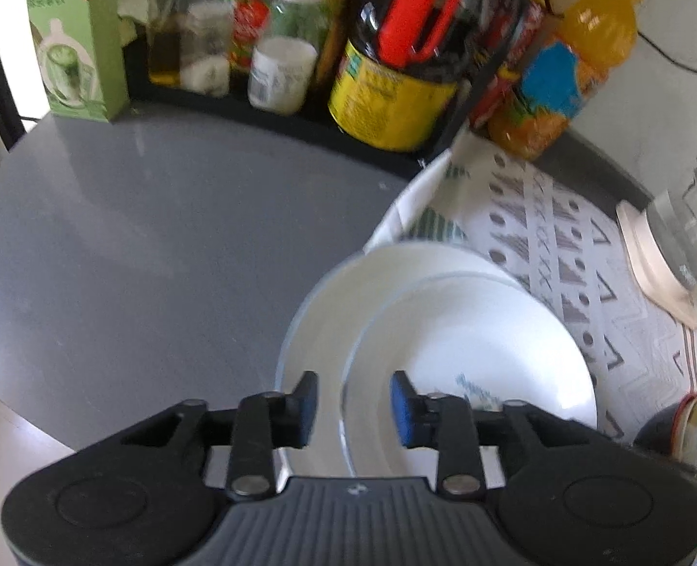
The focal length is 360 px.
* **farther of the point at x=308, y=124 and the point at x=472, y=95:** point at x=308, y=124
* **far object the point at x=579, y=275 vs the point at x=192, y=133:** point at x=579, y=275
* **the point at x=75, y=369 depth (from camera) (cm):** 18.5
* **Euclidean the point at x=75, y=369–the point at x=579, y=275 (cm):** 47.6
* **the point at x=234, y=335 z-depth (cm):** 22.9
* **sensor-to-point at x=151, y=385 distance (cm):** 19.9
